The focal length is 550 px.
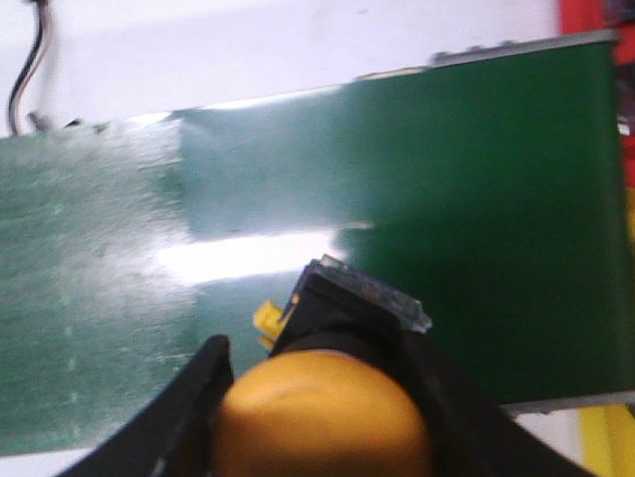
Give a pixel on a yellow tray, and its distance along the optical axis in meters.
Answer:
(617,450), 0.293 meters

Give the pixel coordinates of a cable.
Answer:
(37,51)

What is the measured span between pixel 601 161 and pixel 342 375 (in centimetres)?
19.5

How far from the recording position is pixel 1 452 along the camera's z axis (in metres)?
0.261

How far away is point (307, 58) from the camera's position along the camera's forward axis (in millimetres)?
318

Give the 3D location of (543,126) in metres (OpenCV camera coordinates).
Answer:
(0.095, -0.047, 0.234)

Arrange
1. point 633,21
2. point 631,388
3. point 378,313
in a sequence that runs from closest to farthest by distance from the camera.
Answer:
point 378,313 < point 631,388 < point 633,21

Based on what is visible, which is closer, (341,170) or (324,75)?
(341,170)

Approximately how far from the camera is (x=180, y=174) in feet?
0.824

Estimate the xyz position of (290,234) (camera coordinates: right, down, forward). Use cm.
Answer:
(-1.2, -0.2, 24.6)

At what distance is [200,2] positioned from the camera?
12.81 inches

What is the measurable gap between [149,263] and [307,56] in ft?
0.496

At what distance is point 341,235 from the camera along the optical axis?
0.244m

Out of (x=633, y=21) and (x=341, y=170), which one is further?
(x=633, y=21)

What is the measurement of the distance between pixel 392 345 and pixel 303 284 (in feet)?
0.076

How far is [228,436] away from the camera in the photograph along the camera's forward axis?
0.083 meters

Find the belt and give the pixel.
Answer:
[405,194]

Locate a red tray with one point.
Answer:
(619, 37)

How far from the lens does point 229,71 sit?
32.3 cm

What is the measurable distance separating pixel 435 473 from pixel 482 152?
17.5cm

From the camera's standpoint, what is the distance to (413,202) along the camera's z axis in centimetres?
24.0
